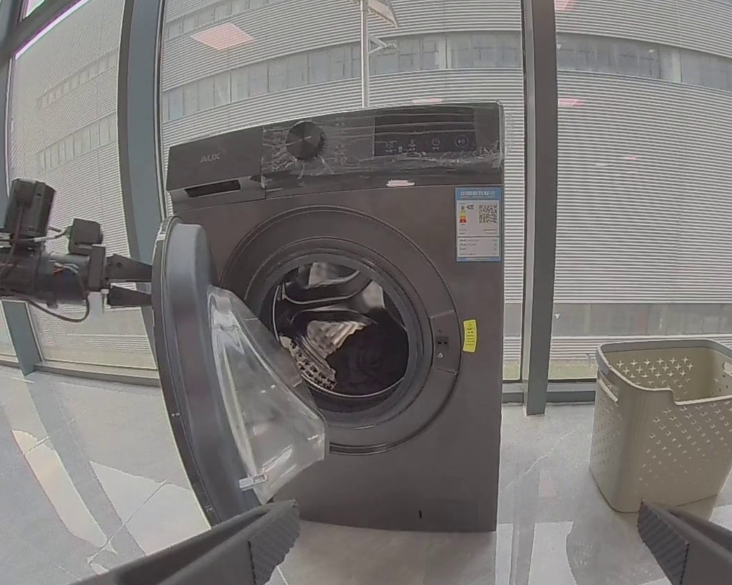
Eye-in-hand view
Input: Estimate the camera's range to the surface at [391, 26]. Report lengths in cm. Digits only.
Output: 104.7
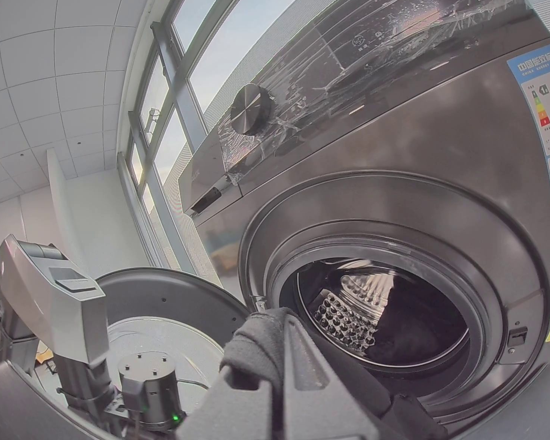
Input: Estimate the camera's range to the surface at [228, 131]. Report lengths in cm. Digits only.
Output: 24.4
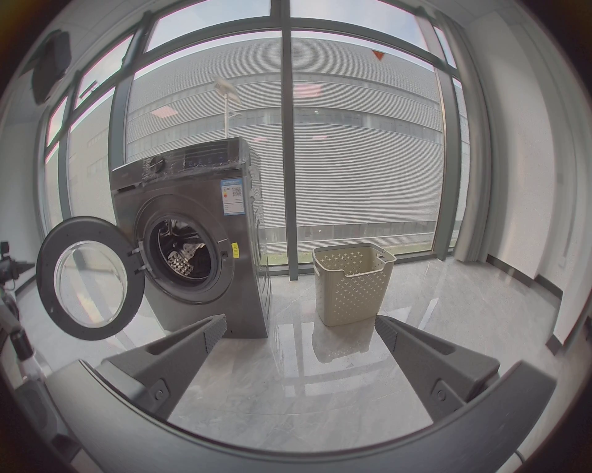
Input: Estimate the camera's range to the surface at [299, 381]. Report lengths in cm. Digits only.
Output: 47.8
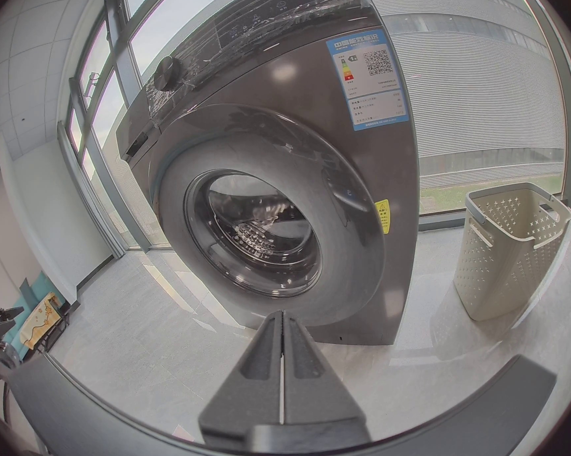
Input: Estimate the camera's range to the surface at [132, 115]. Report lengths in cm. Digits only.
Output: 23.9
